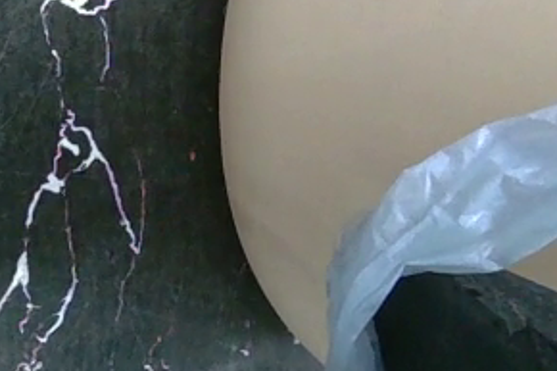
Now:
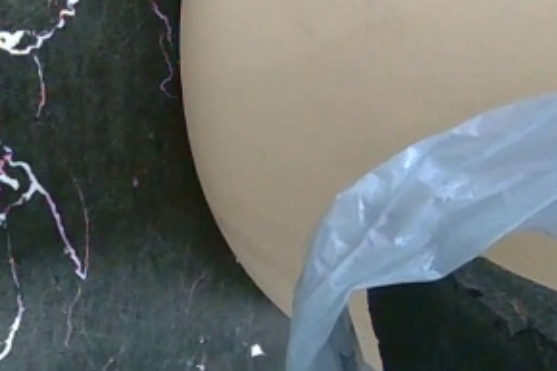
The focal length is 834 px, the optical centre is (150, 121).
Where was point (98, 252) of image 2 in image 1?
[153, 226]
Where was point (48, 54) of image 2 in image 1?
[115, 17]
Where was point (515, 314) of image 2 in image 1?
on the gripper
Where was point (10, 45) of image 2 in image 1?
[78, 4]
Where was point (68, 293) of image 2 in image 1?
[121, 267]
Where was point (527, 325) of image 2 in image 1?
on the gripper
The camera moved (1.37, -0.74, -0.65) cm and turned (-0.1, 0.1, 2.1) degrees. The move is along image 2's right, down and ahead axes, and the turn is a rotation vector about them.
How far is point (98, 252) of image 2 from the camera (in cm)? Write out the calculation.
Match in image 1: (153, 226)
Lens distortion: small
Without the rotation = (153, 226) rotated by (0.1, -0.1, -2.1) degrees = (155, 224)
Shift in x = 155 − 98 = 57 px
Pixels from centre = 155 − 150 = 5 px
Depth = (focal length × move right − pixels from centre × move ahead) ÷ shift = (834 × 1.37 − 5 × (-0.65)) ÷ 57 = (1142.58 − (-3.25)) ÷ 57 = 1145.83 ÷ 57 = 20.1 cm
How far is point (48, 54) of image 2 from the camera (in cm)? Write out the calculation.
Match in image 1: (115, 17)
Lens distortion: small
Without the rotation = (115, 17) rotated by (0.1, -0.1, -2.1) degrees = (110, 17)
Shift in x = 110 − 48 = 62 px
Pixels from centre = 110 − 150 = -40 px
Depth = (focal length × move right − pixels from centre × move ahead) ÷ shift = (834 × 1.37 − (-40) × (-0.65)) ÷ 62 = (1142.58 − 26) ÷ 62 = 1116.58 ÷ 62 = 18.0 cm
